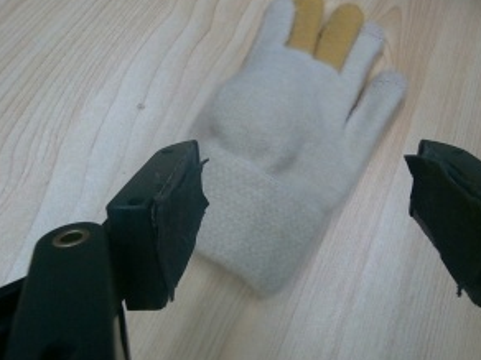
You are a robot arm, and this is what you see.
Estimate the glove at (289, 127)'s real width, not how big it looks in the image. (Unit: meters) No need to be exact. 0.09 meters
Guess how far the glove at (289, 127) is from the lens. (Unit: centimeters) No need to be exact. 19 centimeters
